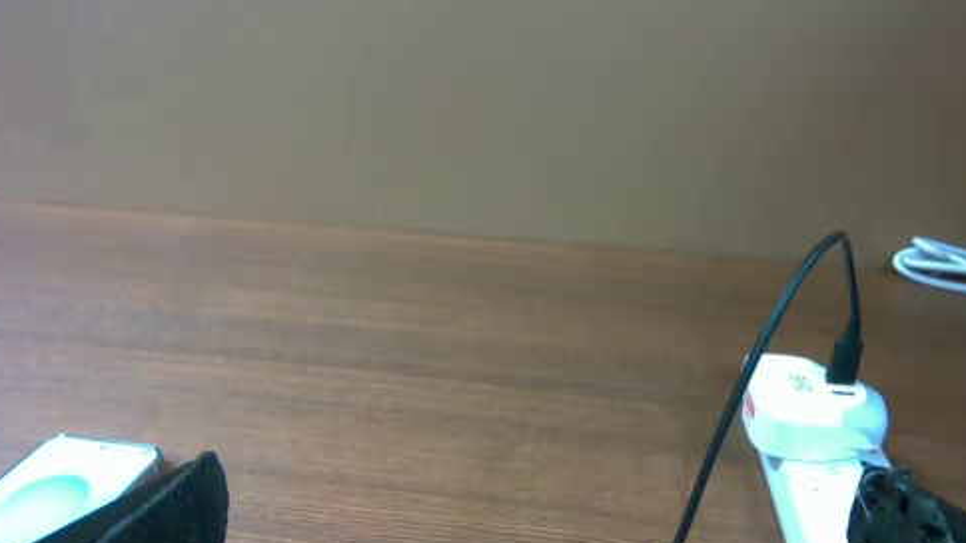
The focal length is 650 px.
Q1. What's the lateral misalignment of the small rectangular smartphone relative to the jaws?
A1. Close to 0.239 metres left.

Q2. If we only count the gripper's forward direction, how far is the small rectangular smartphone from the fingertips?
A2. Around 0.178 metres to go.

